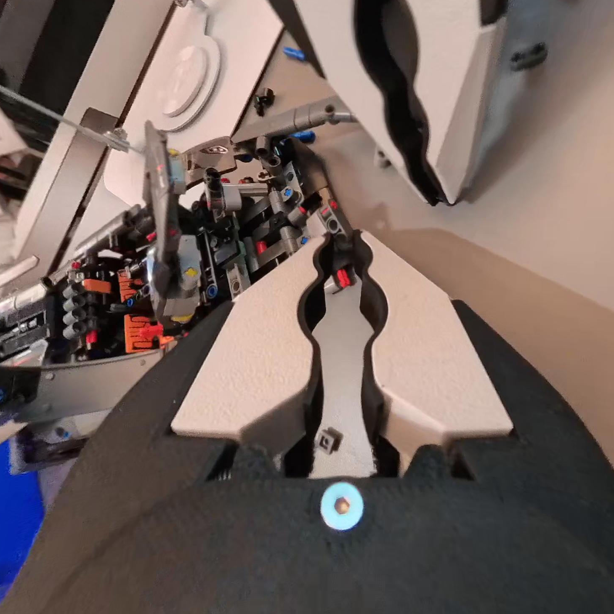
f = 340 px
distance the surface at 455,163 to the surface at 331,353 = 10 centimetres
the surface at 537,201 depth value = 12 centimetres
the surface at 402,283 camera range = 10 centimetres
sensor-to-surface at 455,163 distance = 11 centimetres
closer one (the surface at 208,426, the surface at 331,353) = the surface at 208,426
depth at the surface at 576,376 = 11 centimetres
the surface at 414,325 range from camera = 8 centimetres
